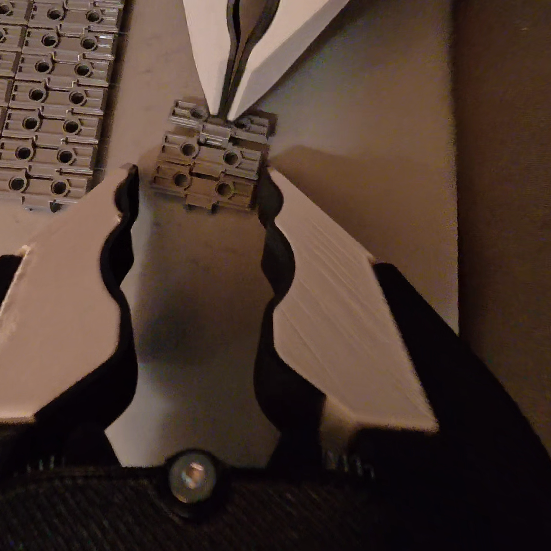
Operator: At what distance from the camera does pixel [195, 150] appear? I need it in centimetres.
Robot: It's about 14.4 cm away.
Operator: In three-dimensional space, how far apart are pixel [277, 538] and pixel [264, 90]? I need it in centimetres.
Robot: roughly 12.2 cm
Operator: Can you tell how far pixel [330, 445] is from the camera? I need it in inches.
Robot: Around 2.9 in.
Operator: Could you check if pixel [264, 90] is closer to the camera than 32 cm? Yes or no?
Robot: yes
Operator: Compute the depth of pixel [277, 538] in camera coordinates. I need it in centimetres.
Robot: Around 5.2 cm.
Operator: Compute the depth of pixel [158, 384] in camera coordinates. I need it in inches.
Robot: The depth is 5.6 in.
